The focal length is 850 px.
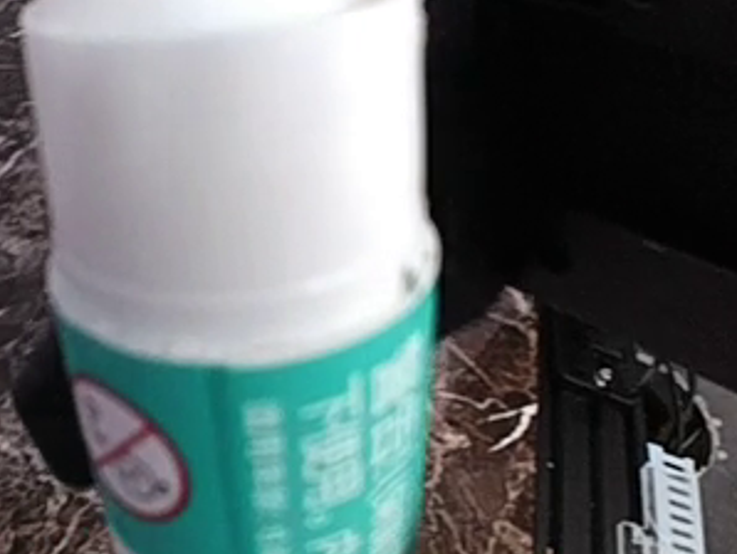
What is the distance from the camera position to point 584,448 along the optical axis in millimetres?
516

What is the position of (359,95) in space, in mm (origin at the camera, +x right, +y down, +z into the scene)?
(0, -9, 41)

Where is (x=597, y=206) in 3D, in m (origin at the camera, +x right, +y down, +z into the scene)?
(0.032, -0.009, 0.115)

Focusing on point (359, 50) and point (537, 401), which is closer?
point (359, 50)

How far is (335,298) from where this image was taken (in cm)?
4.4

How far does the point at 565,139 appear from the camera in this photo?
0.371ft

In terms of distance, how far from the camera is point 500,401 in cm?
51.6

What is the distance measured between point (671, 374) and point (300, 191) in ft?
1.961

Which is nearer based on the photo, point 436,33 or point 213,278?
point 213,278

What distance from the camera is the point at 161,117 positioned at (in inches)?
1.48

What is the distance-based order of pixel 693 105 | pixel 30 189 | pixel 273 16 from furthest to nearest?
1. pixel 30 189
2. pixel 693 105
3. pixel 273 16

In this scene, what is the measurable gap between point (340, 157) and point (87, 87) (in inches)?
0.50

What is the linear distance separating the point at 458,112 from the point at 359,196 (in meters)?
0.068

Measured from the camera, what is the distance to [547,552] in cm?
45.1

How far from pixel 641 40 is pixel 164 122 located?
0.244 feet

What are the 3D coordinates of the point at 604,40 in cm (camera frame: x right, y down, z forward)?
(3.0, -2.9, 10.0)

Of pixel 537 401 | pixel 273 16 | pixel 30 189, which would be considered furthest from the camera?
pixel 537 401

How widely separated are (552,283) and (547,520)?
371mm

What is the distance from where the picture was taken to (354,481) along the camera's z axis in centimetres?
5.0

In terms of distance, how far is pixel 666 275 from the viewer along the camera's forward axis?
112 mm

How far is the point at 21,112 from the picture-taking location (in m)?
0.522

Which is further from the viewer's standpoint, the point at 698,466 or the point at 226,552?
the point at 698,466

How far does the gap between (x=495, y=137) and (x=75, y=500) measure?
1.022 feet
